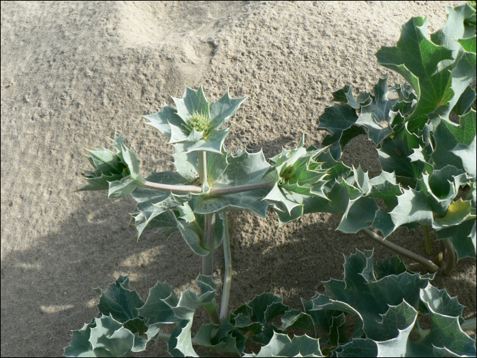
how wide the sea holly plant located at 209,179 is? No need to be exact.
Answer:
about 14 centimeters
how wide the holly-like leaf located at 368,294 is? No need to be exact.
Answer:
about 7 centimeters
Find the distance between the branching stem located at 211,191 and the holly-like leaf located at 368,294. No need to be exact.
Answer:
about 11 centimeters
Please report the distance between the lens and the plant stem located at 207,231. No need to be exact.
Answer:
about 33 centimeters
